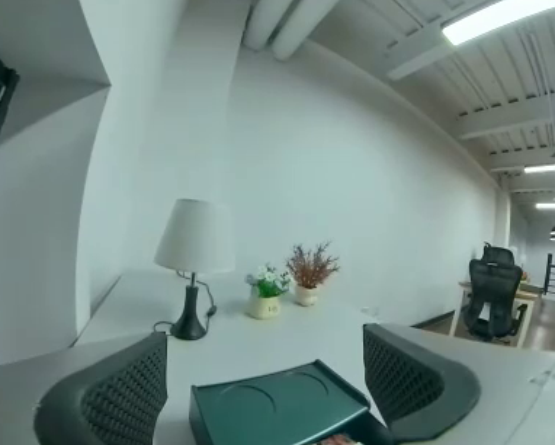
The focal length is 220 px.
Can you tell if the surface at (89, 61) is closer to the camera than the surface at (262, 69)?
Yes.
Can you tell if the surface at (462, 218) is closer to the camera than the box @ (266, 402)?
No.
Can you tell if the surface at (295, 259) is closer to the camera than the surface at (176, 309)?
No.
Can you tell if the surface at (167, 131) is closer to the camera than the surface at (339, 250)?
Yes.
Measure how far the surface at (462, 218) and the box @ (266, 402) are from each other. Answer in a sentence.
The segment joining the surface at (462, 218) and the box @ (266, 402) has a length of 377.4 cm.
